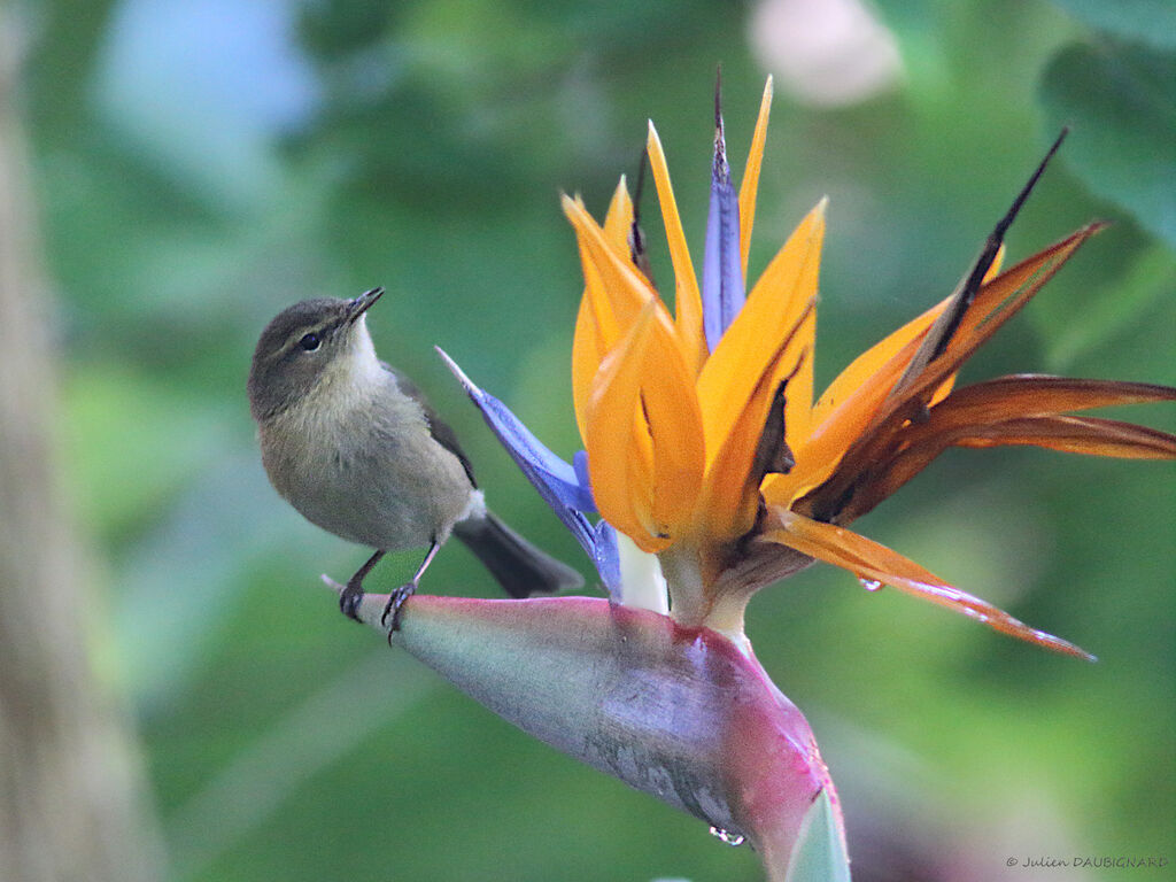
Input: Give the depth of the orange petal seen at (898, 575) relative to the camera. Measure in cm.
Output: 46.5 cm.
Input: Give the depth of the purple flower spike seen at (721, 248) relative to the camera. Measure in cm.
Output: 49.4 cm.
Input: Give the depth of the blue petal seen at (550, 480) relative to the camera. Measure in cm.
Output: 49.8 cm.
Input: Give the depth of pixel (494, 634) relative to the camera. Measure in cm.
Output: 51.2 cm.
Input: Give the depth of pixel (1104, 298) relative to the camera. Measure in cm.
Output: 73.0 cm.
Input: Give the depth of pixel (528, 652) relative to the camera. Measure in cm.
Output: 51.2 cm.
